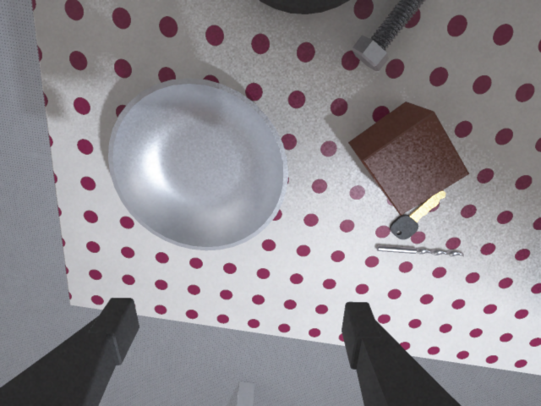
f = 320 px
**Farther one, the bolt at (x=385, y=35) or the key at (x=412, y=219)?**
the key

**How far does the camera sit from the bowl at (x=198, y=164)?**
~227 millimeters

**depth from camera for the spot at (x=411, y=227)**
~243 millimeters

**What's the z-distance of the cube at (x=409, y=156) from the camera?**
~179 millimeters

**I want to know how far the spot at (x=272, y=185) is from the key at (x=412, y=219).**
~111 millimeters

**how far behind the spot at (x=75, y=0), depth-wise, is the spot at (x=345, y=239)?**
~62 millimeters

**Roughly how far is the cube at (x=409, y=156) from the bowl at (x=198, y=164) in the actual scene?**
~139 millimeters

**Depth of the spot at (x=272, y=185) from the viewer?**
~218 millimeters

